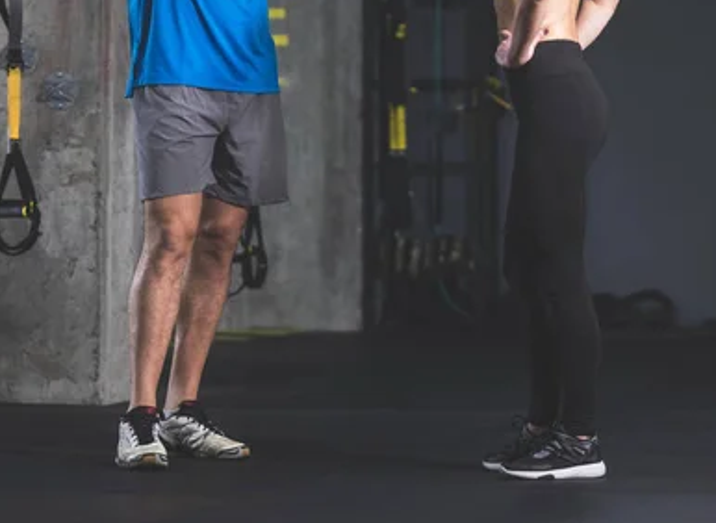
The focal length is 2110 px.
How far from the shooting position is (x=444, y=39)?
1229 centimetres

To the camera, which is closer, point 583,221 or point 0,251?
point 583,221

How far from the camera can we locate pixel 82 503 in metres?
4.55

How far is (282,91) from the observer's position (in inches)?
421

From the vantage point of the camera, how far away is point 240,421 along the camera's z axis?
20.3 feet

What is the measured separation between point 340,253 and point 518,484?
593 centimetres

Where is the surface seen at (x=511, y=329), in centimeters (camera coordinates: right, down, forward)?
(77, 34, 1060)

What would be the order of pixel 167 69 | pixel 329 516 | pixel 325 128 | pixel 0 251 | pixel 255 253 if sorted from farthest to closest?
pixel 325 128
pixel 255 253
pixel 0 251
pixel 167 69
pixel 329 516

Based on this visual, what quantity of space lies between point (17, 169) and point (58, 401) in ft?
3.17

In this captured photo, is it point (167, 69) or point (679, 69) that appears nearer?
point (167, 69)

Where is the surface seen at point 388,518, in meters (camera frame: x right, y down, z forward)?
(0.06, 0.53, 4.36)

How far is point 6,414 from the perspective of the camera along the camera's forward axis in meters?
6.35

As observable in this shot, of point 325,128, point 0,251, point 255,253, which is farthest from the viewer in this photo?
point 325,128

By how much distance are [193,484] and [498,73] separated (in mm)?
7275

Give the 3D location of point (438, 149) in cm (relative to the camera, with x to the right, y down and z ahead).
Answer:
(45, -63, 1190)

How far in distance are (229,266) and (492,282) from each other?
6.75 m

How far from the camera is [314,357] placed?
887 cm

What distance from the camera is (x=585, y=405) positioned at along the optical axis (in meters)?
5.04

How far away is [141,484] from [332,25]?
6.20 meters

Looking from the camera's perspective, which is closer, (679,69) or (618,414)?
(618,414)

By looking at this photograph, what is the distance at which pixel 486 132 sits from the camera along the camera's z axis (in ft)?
39.1

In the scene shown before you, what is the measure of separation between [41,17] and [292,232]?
421 cm

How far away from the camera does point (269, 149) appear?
5.42m
